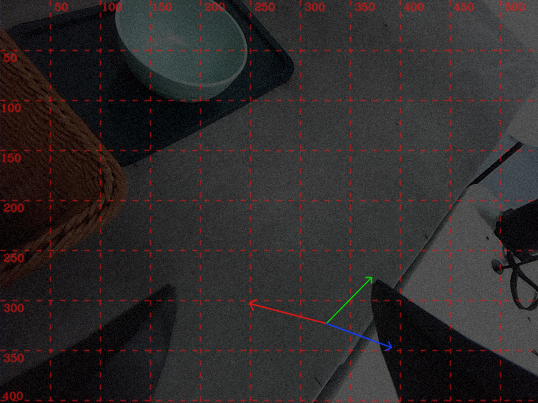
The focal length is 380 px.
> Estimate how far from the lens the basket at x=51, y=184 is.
Looks like 11.6 in.
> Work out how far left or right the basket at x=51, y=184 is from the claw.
Roughly 6.8 in left for the basket at x=51, y=184.
